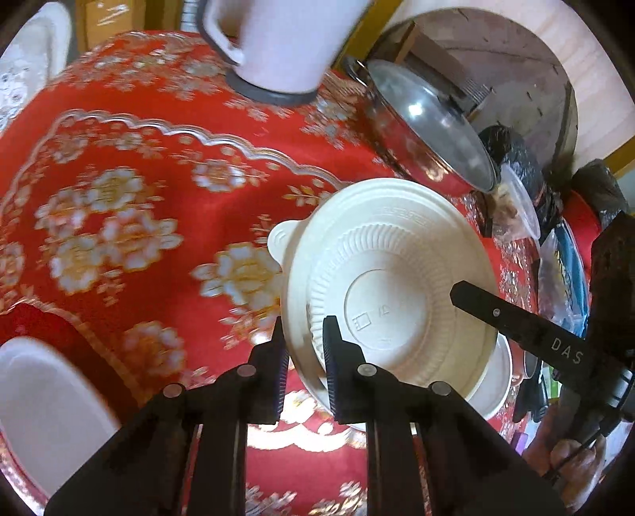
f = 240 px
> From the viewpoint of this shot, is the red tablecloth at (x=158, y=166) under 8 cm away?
No.
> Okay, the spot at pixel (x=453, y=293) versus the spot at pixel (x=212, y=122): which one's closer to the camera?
The spot at pixel (x=453, y=293).
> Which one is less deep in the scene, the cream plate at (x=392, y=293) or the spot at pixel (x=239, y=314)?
The cream plate at (x=392, y=293).
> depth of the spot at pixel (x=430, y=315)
About 15.3 cm.
